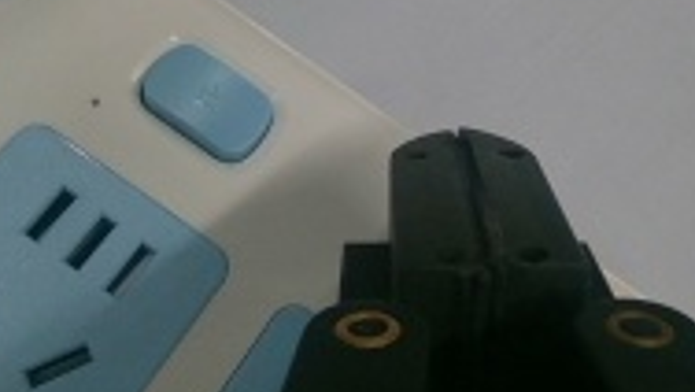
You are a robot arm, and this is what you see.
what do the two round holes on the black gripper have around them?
gold-coloured rings
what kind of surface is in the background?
it's a plain, pale grey surface.
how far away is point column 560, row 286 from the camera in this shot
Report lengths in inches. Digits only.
3.0
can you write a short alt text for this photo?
a black gripper reaches over a white power strip with blue parts.
